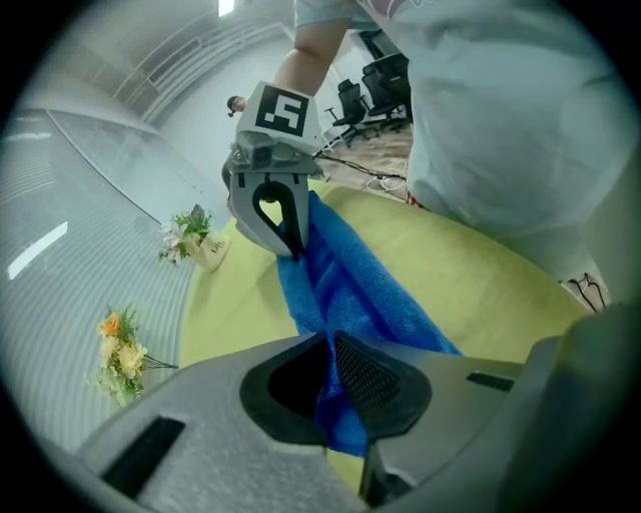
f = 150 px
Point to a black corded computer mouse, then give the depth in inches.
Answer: Not in the image.
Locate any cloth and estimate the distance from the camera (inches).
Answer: (351, 291), 5 inches
